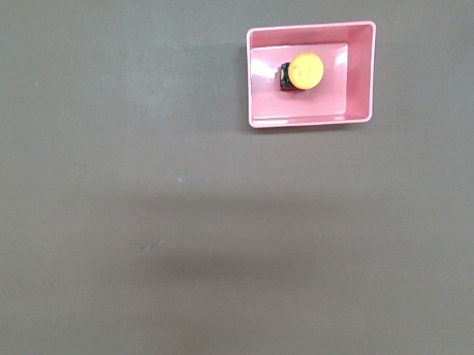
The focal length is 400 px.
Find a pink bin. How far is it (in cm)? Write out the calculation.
Position in the image: (361, 83)
Endpoints: (248, 77), (373, 72)
Span in the image = sqrt((373 - 248)^2 + (77 - 72)^2) = 125 px
Physical span: about 15.1 cm
Distance from the camera = focal length * physical span / span in the image = 400 * 15.1 / 125 = 48.3 cm
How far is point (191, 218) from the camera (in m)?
0.568
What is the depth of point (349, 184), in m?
0.552
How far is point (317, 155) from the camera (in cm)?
54.3
